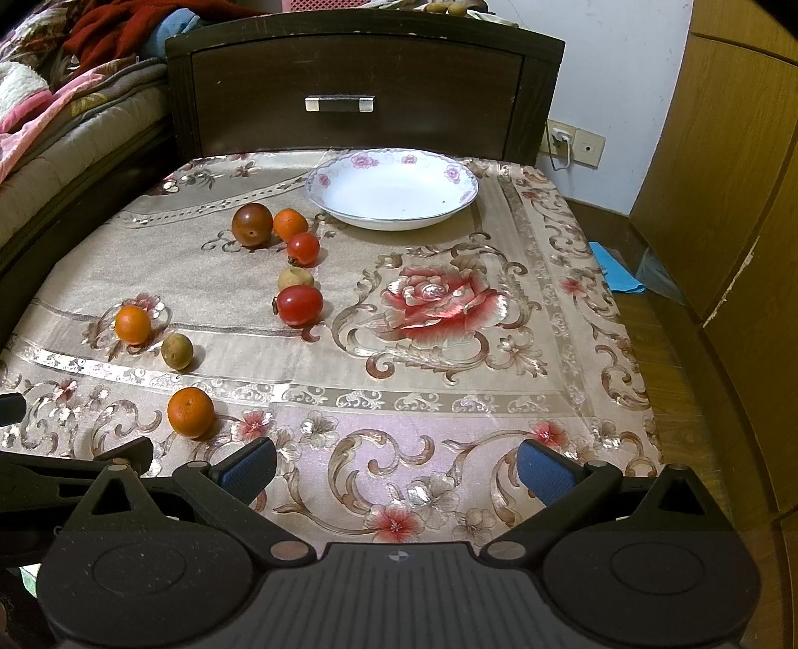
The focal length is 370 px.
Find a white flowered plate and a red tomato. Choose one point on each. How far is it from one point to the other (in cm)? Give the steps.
White flowered plate: at (375, 187), depth ≈ 39.5 cm
Red tomato: at (300, 303), depth ≈ 25.3 cm
Difference across the image ≈ 15.9 cm
Depth difference = 39.5 − 25.3 = 14.2 cm
Distance = √(difference across the image² + depth difference²) = √(15.9² + 14.2²) = 21.3 cm
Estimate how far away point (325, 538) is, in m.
0.172
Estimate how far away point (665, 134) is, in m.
0.637
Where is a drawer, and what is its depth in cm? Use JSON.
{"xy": [442, 95], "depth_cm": 38.9}
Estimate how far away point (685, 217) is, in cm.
60.5
